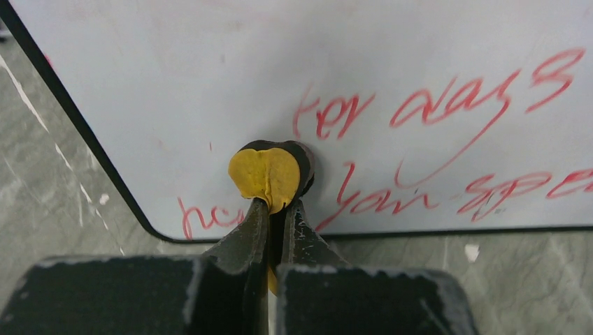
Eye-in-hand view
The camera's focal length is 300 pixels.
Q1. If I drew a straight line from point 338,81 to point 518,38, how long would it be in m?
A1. 0.066

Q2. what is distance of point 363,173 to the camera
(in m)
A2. 0.155

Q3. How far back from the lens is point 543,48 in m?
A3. 0.110

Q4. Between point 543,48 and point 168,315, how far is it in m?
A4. 0.145

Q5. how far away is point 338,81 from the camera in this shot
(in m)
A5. 0.122

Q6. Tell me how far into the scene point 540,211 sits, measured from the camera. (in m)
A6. 0.170

